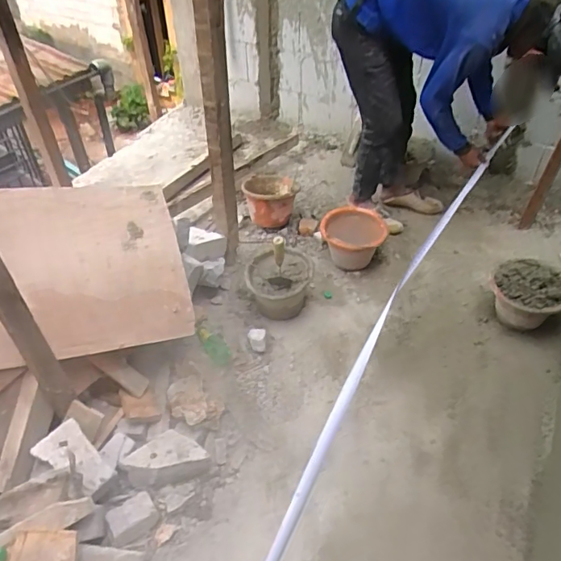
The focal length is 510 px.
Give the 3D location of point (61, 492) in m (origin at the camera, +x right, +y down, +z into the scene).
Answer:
(-0.543, 0.527, 1.267)

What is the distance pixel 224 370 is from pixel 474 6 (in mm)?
1408

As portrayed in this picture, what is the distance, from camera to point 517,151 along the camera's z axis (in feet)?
8.176

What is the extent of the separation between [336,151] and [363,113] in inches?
30.90

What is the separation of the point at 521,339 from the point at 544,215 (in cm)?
82.4

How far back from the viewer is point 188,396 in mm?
1523

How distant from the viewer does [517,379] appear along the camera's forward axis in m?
1.673

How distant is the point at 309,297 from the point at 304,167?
3.351 ft

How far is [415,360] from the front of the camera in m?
1.750

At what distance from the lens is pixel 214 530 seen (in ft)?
4.286

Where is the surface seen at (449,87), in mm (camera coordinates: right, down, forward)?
(597, -682, 1806)

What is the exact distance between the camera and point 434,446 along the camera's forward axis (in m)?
1.503

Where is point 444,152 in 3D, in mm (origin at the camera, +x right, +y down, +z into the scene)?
(836, -651, 2605)

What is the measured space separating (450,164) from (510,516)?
1800mm

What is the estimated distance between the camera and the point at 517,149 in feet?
8.188

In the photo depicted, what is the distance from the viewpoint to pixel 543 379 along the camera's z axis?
1679 millimetres

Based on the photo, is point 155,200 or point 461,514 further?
point 155,200

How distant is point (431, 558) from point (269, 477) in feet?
1.498

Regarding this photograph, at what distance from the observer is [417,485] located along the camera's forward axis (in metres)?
1.422

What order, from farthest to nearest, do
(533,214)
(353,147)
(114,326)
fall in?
(353,147) > (533,214) > (114,326)

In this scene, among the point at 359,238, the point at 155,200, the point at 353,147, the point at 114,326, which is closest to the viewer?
the point at 114,326

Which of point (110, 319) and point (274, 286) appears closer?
point (110, 319)

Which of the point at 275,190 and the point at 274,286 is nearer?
the point at 274,286
